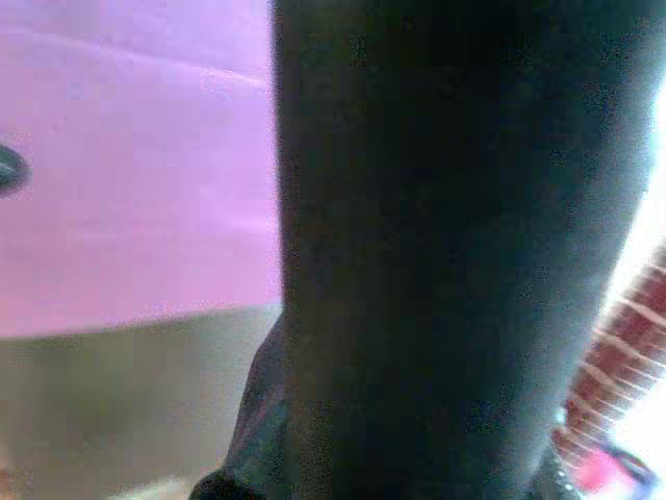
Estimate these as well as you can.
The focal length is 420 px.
Query: Estimate depth: the surface at 337,473. Use centimetres. A rough figure will do. Leave out the unit.
Result: 6
Query: The surface at 95,95 closer than the surface at 203,278?
Result: yes
Query: Work out how far the surface at 571,399 is from the camera's viewpoint. Use centimetres. A rough figure will do. Leave out the unit.
Result: 50
